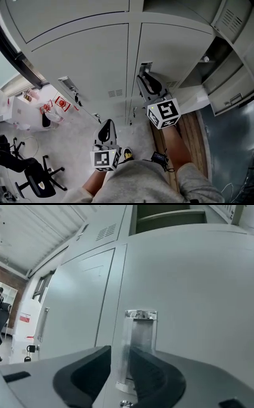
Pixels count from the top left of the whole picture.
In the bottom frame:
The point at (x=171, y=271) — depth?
roughly 12.3 cm

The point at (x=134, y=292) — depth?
roughly 13.6 cm

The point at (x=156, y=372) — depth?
roughly 6.5 cm

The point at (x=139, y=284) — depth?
roughly 13.7 cm

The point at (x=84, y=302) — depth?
roughly 17.3 cm

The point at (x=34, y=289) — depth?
roughly 251.2 cm

